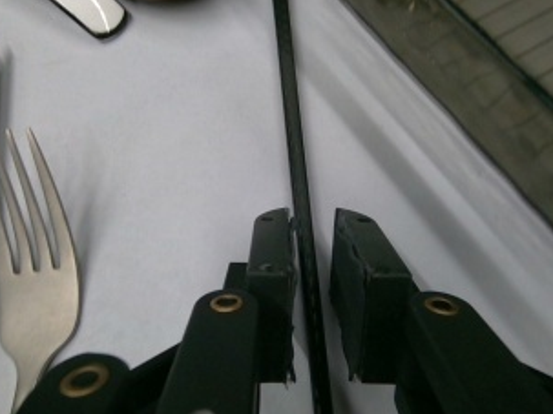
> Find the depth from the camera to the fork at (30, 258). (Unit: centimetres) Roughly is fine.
12 centimeters
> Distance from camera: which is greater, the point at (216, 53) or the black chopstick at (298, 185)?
The point at (216, 53)
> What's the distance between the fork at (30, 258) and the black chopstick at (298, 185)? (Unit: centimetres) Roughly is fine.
8 centimeters
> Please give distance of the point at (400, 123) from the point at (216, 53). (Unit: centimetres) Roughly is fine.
7 centimeters
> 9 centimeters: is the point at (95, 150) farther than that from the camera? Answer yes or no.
Yes
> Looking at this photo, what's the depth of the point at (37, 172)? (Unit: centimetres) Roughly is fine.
13 centimeters
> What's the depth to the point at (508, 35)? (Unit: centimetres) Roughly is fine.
14 centimeters
